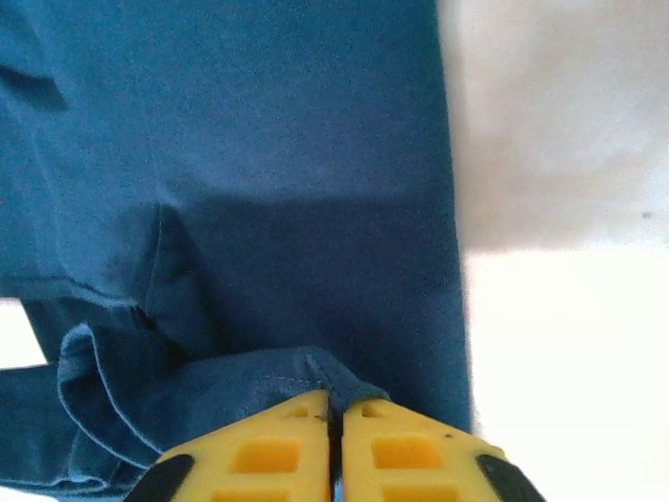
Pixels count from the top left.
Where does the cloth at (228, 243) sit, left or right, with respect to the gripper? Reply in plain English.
Measured against the claw, the cloth at (228, 243) lies left.

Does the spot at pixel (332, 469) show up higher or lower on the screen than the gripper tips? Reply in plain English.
In the image, the spot at pixel (332, 469) appears lower than the gripper tips.

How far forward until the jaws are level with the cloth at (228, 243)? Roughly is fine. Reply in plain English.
The gripper's remaining advance to be level with the cloth at (228, 243) is 6 cm.

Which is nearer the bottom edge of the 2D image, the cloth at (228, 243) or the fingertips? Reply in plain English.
The fingertips are closer to the bottom edge than the cloth at (228, 243).

